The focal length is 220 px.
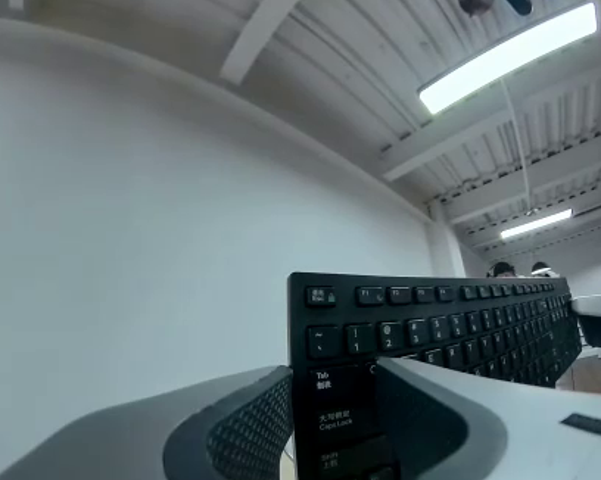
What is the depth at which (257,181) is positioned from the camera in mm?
1361

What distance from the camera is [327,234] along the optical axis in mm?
1597

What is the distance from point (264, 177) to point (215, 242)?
0.541 m

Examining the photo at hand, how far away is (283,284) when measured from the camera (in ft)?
4.147

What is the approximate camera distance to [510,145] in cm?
180.0

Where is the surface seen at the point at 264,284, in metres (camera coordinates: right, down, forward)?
(-0.198, 0.241, 1.194)

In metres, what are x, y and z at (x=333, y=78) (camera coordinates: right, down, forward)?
(0.220, -1.280, 1.536)

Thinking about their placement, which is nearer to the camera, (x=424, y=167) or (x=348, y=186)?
(x=348, y=186)

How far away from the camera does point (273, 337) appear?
3.689 feet

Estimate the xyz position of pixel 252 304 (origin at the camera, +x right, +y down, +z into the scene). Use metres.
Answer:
(-0.251, 0.327, 1.123)

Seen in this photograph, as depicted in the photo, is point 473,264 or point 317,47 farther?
point 473,264

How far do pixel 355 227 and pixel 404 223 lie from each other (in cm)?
98.6

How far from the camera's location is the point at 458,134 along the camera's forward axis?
4.977ft

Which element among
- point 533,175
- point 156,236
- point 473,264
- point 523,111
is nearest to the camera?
point 156,236

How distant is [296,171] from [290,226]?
1.457ft

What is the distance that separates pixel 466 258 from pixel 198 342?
4.694m

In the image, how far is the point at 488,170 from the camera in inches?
89.55

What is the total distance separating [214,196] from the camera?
1170 millimetres

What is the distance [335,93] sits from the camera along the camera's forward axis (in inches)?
65.40

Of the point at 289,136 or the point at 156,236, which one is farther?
the point at 289,136

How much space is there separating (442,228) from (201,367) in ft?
10.534

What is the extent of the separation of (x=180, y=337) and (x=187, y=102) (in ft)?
4.268

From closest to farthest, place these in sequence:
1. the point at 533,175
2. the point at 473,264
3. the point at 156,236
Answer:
the point at 156,236 → the point at 533,175 → the point at 473,264
